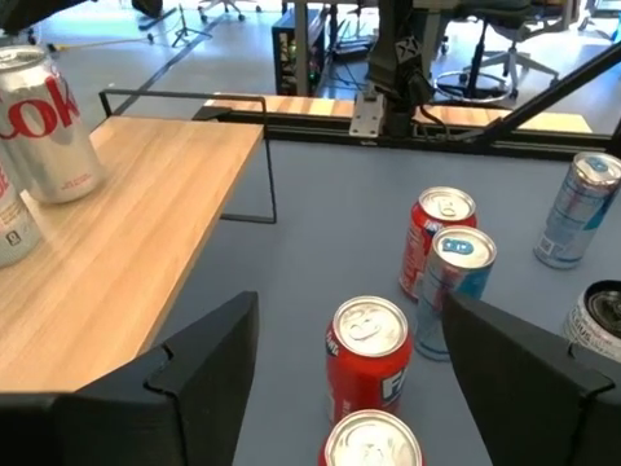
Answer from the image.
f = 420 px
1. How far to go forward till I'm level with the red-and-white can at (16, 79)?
roughly 22.7 centimeters
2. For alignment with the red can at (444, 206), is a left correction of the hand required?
no
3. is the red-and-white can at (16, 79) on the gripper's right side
no
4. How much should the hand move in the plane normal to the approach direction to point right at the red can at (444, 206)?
12.0 centimeters right and 5.9 centimeters down
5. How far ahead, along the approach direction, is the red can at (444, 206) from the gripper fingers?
roughly 30.6 centimeters
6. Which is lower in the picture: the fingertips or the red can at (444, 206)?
the fingertips
